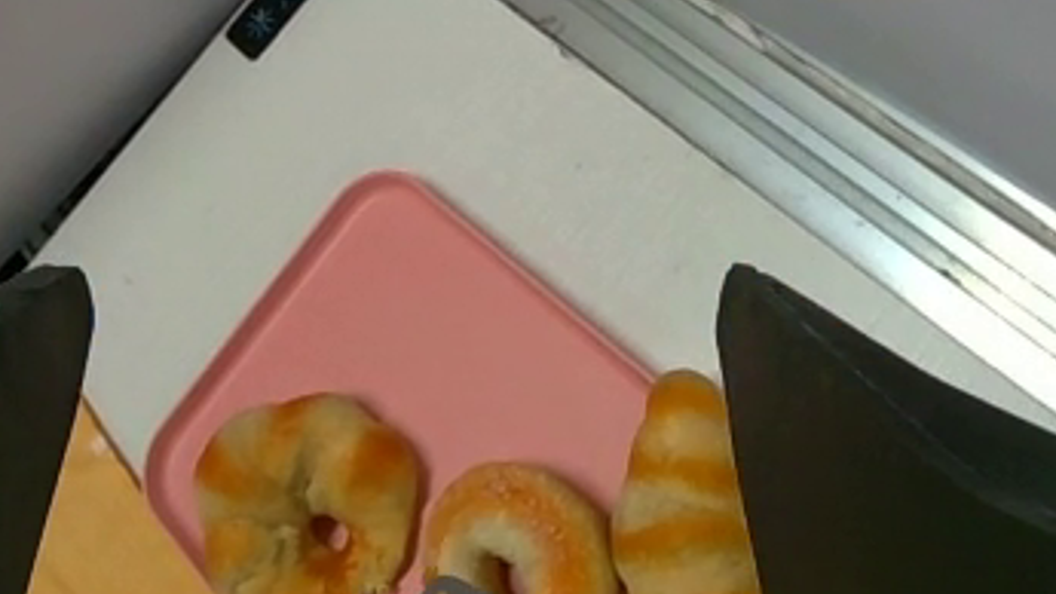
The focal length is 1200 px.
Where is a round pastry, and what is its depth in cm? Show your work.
Position in the image: (304, 485)
Edges: (204, 535), (419, 502)
Span in pixels = sqrt((419 - 204)^2 + (535 - 502)^2) = 218 px
True span ≈ 10.2 cm
Depth = focal length * true span / span in pixels = 1200 * 10.2 / 218 = 56.1 cm
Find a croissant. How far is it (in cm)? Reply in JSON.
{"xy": [684, 561], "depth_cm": 46.2}
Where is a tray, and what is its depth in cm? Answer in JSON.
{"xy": [399, 304], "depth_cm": 60.5}
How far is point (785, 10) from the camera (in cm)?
55.2
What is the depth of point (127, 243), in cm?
70.5
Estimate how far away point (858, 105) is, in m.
0.555
